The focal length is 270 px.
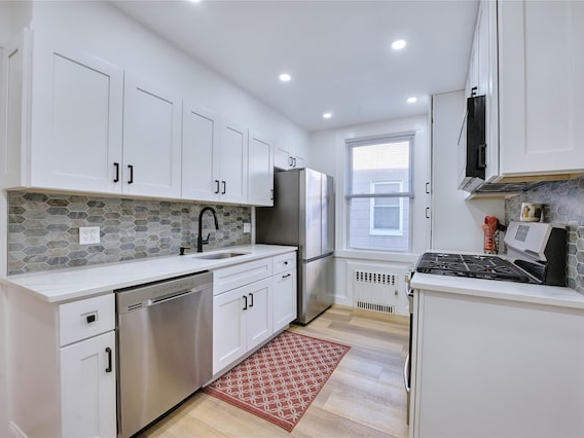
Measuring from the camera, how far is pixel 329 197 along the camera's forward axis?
3.71 metres

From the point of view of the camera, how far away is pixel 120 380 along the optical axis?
4.57 ft

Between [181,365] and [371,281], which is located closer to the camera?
[181,365]

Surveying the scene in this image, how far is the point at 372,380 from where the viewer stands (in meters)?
2.06

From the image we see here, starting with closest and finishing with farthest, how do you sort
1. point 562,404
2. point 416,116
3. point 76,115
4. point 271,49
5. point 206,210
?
point 562,404, point 76,115, point 271,49, point 206,210, point 416,116

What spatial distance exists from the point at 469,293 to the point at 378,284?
237 cm

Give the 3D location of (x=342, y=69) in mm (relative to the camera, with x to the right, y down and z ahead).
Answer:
(472, -1377, 2441)

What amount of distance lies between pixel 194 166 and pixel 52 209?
36.3 inches

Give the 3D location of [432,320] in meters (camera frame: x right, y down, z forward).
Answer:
(0.73, 0.53, 1.36)

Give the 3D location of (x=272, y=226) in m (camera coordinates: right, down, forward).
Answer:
(-0.23, 0.10, 3.29)

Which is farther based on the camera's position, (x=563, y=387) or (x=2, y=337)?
(x=2, y=337)

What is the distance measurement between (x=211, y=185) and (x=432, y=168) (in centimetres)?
239

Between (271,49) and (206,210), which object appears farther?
(206,210)

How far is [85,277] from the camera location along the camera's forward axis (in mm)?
1477

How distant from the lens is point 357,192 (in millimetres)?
3886

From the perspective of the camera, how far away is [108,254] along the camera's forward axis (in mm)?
1898

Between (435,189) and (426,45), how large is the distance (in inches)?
57.2

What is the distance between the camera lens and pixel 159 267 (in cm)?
177

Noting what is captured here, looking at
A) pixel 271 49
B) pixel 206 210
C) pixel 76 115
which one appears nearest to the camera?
pixel 76 115

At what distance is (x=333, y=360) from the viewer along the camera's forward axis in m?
2.35

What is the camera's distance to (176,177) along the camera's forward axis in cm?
204

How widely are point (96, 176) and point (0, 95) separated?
62 centimetres

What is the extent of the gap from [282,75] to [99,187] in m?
1.88
